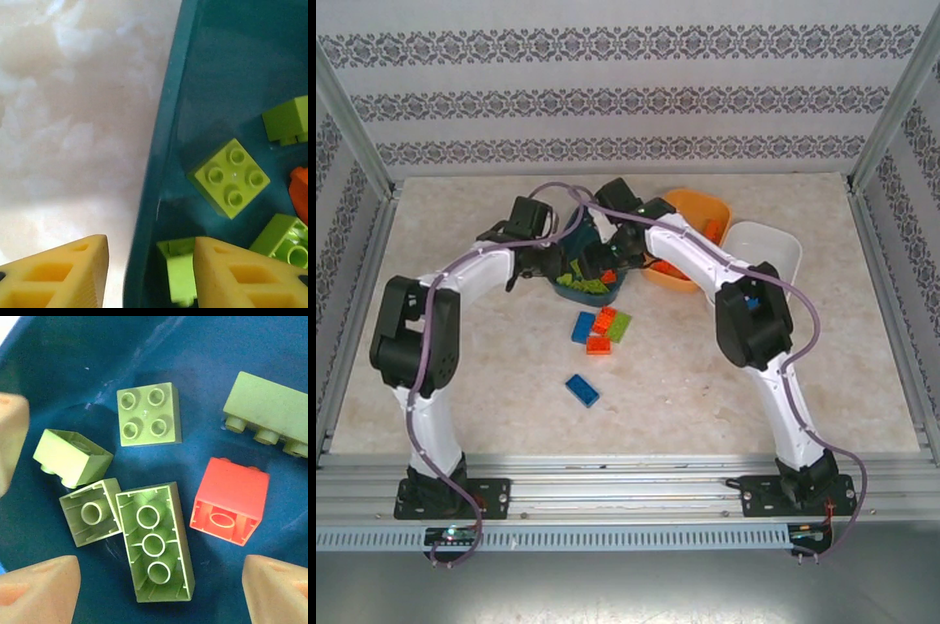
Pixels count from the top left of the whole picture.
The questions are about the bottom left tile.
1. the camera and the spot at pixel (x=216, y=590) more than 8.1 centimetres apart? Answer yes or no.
yes
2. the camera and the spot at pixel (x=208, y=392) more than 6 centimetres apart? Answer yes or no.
yes
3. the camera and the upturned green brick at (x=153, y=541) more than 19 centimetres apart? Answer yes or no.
no
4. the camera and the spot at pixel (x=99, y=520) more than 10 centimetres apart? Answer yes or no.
yes
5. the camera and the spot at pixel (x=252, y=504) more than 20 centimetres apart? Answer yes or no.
no
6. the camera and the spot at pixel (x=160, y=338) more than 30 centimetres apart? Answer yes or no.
no
